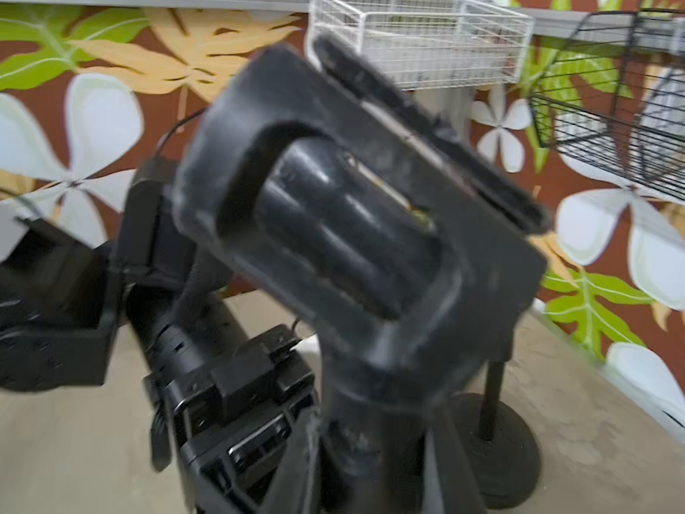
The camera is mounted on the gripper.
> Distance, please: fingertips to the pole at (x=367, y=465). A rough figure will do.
Distance is 1 inch.
